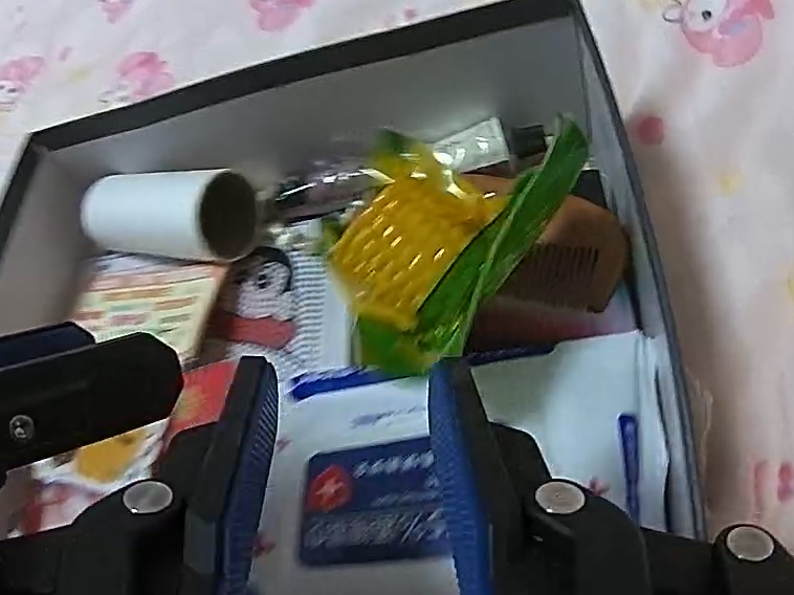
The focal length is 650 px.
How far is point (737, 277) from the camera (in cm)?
23.1
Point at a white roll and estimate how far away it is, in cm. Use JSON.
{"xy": [193, 216], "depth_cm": 27.6}
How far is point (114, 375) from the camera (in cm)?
11.5
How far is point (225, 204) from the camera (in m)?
0.296
